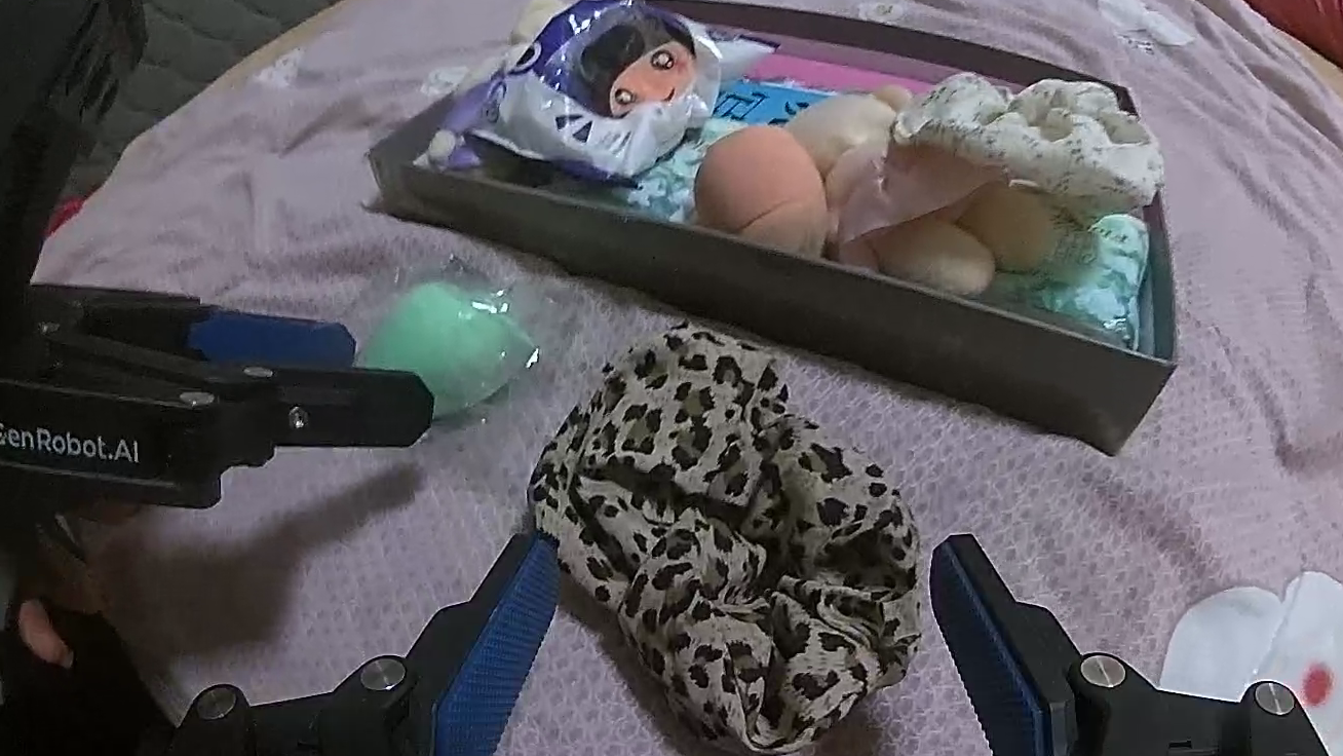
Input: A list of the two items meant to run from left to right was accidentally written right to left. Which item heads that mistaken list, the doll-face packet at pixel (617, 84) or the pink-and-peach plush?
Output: the pink-and-peach plush
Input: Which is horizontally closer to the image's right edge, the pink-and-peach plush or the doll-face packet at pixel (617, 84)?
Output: the pink-and-peach plush
